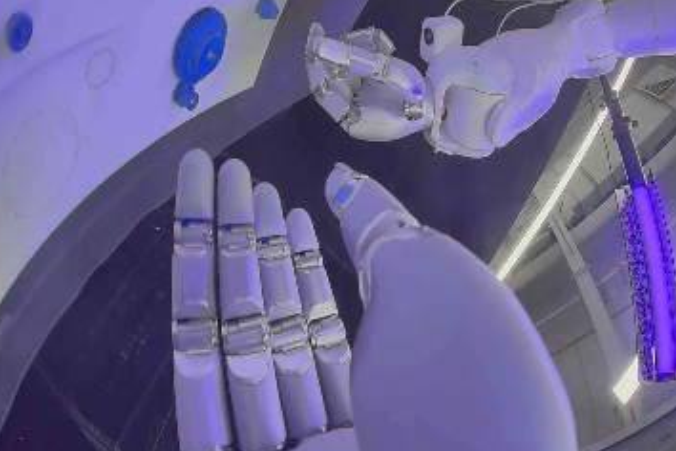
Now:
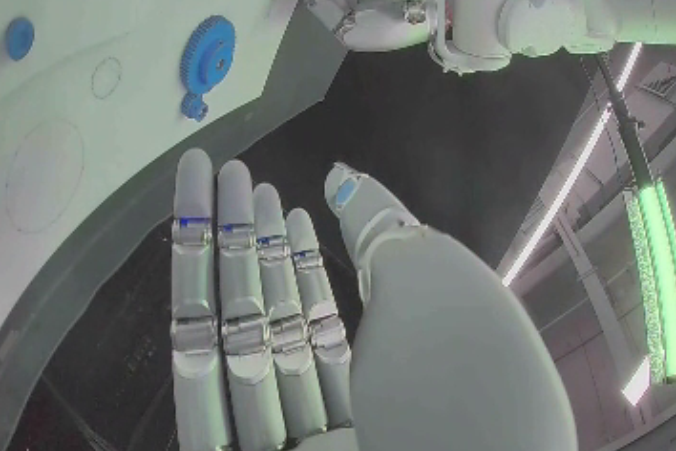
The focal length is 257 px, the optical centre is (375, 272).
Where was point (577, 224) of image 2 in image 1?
[571, 222]
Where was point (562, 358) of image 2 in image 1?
[555, 355]
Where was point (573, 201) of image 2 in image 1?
[568, 200]
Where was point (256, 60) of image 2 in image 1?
[249, 50]
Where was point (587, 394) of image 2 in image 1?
[578, 391]
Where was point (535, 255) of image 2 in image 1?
[529, 251]
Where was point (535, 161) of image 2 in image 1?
[529, 158]
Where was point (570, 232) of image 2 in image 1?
[564, 230]
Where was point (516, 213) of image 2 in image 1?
[509, 209]
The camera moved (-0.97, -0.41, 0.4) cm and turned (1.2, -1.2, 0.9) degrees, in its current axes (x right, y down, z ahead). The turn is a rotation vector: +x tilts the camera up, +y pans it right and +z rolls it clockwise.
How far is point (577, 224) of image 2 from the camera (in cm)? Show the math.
In image 1: (571, 222)
Lens distortion: too large to triangulate
Depth: about 208.7 cm
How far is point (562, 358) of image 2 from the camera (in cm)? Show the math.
In image 1: (555, 355)
Lens distortion: too large to triangulate
Depth: about 195.3 cm
